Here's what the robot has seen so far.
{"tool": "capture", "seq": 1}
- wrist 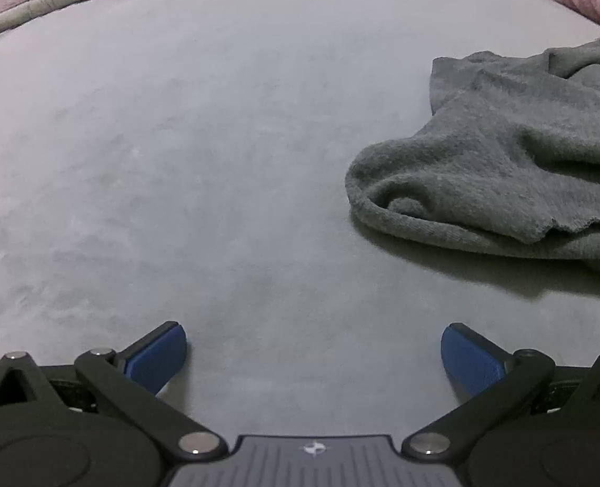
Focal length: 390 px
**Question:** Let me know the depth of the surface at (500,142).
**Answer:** Approximately 17.1 cm.

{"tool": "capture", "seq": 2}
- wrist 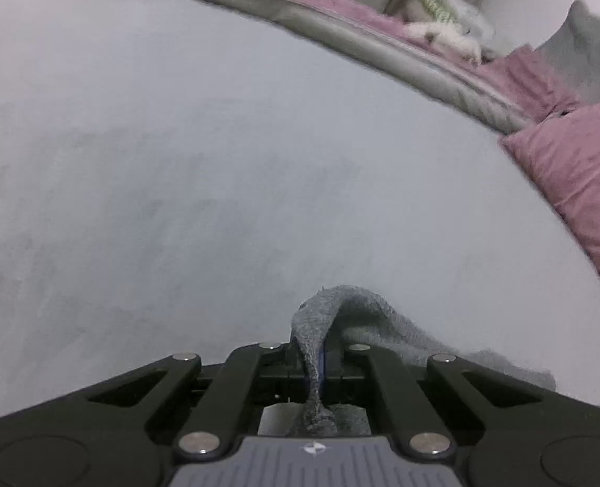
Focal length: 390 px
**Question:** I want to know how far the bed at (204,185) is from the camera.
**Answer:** The bed at (204,185) sits about 34.5 cm away.

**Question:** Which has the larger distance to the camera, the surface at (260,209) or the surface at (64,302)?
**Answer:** The surface at (260,209) is further away.

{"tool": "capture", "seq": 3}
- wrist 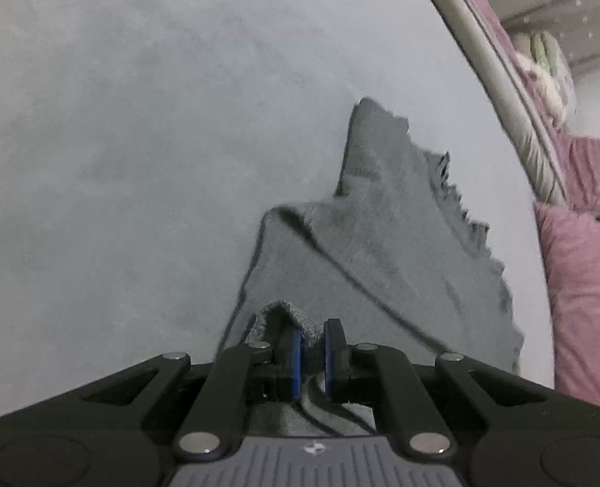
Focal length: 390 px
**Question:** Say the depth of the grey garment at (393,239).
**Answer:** Looks like 25.2 cm.

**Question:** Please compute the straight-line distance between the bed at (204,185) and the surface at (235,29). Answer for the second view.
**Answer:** ~54.4 cm

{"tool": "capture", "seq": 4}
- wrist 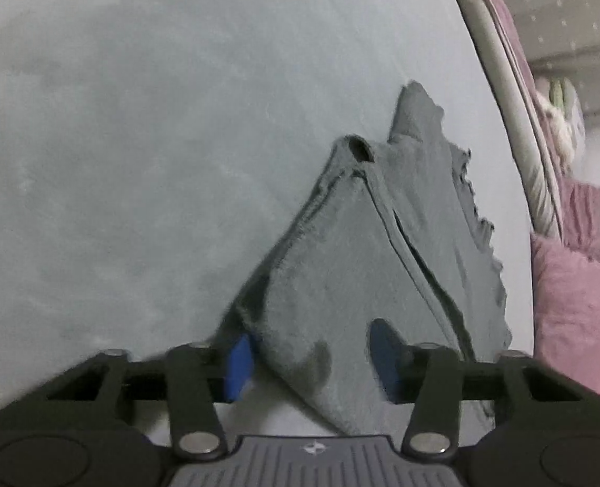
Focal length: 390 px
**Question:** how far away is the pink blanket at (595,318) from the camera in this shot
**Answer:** Looks like 68.2 cm.

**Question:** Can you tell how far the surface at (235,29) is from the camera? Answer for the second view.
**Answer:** Around 72.1 cm.

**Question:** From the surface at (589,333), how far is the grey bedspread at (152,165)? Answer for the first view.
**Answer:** About 25.5 cm apart.

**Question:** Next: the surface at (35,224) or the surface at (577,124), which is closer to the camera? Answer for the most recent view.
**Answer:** The closer one is the surface at (35,224).

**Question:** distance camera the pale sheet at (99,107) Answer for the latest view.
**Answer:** It's about 10.7 cm away.

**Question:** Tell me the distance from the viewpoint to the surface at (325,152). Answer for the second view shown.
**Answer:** Approximately 48.0 cm.

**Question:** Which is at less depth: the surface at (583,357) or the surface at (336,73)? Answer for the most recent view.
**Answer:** Pretty sure it's the surface at (336,73).

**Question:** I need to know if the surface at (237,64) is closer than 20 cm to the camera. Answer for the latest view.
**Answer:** Yes.

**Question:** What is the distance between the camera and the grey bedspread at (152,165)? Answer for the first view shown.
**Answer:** Approximately 23.0 cm.

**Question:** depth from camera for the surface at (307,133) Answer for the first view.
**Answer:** That's 24.1 cm.

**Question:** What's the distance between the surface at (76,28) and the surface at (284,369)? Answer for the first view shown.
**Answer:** Around 73.3 cm.

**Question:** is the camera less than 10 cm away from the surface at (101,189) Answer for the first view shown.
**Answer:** No.

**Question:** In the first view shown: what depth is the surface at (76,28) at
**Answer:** I'd say 55.7 cm.

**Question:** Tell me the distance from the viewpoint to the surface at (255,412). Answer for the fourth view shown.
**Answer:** 13.6 cm from the camera.

